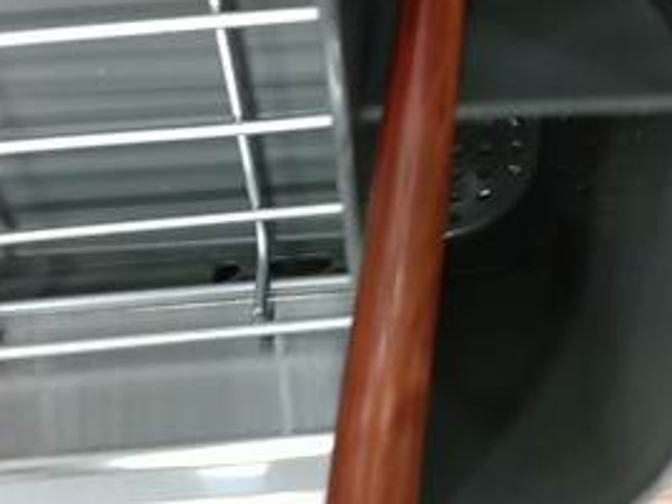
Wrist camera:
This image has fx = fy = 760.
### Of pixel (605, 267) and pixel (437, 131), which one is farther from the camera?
My answer is pixel (605, 267).

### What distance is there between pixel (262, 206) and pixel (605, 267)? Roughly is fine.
It's about 108 mm.

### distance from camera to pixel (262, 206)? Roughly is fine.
Maybe 232 mm.

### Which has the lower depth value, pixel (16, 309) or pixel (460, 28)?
Pixel (460, 28) sits closer.

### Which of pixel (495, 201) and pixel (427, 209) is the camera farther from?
Pixel (495, 201).

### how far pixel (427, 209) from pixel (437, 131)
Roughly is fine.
Roughly 10 mm.

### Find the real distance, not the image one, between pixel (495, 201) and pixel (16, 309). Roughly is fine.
About 146 mm, straight-line.

